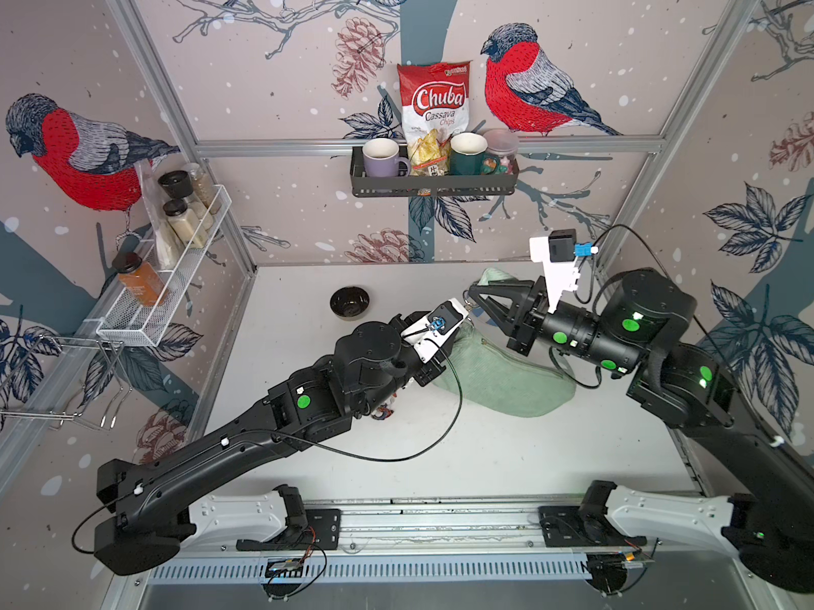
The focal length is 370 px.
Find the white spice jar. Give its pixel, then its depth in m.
(177, 212), 0.757 m
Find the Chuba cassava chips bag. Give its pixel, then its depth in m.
(431, 115), 0.808 m
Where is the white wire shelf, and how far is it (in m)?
(144, 325), 0.630 m
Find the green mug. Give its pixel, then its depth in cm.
(469, 155), 80.9 cm
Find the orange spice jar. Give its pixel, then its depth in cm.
(137, 276), 66.3 cm
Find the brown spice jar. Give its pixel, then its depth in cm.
(204, 186), 86.1 cm
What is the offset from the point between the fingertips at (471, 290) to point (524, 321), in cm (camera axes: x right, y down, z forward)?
5.8, 3.8, -4.1
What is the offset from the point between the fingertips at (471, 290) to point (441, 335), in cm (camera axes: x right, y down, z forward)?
-4.4, 5.6, -4.1
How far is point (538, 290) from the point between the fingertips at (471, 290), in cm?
8.6
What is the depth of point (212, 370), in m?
1.040
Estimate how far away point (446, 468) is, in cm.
82.8
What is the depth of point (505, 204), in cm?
114.9
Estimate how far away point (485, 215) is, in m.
1.180
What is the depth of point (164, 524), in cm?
41.3
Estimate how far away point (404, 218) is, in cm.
117.0
